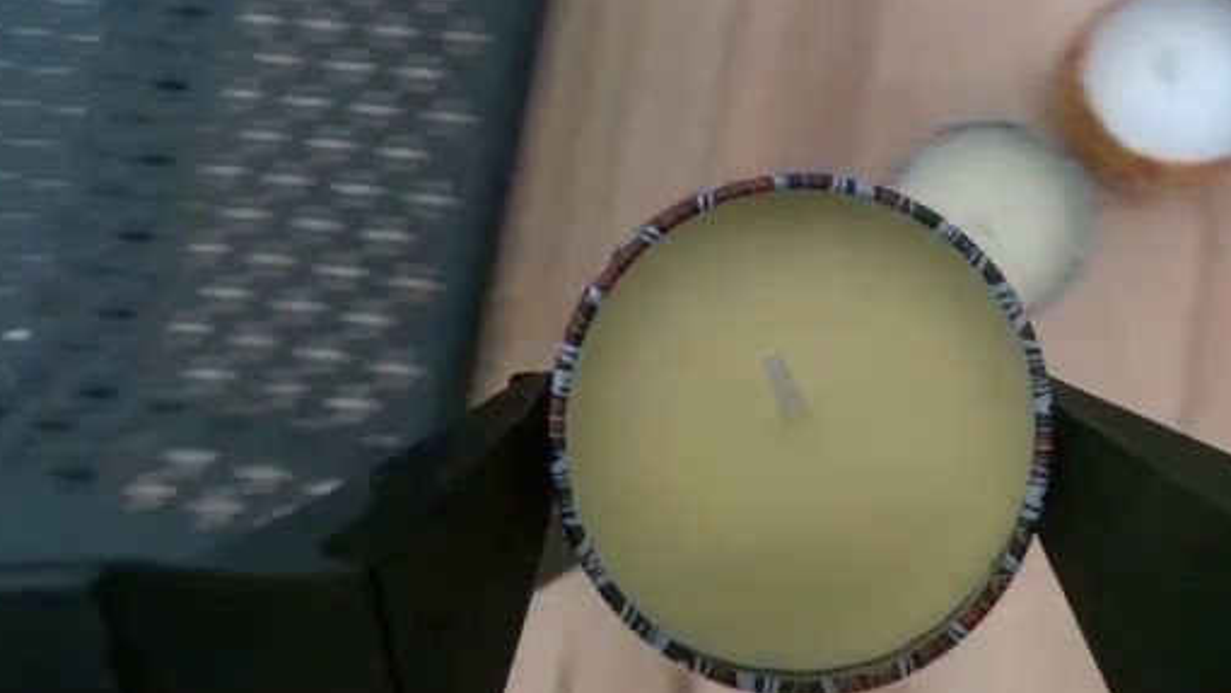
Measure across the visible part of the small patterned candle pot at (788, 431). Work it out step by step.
Physical size ≈ 5.8 cm
Edges: (555, 429), (1049, 452)
Size in the image = sqrt((1049 - 555)^2 + (452 - 429)^2) = 495 px
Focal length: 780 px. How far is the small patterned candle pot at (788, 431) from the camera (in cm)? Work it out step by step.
Depth = focal length * physical size / size in the image = 780 * 5.8 / 495 = 9.1 cm
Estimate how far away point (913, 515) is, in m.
0.093
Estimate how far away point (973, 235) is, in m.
0.236
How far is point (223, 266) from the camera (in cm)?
15.3
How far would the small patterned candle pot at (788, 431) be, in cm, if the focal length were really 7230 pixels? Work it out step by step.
Depth = focal length * physical size / size in the image = 7230 * 5.8 / 495 = 84.7 cm
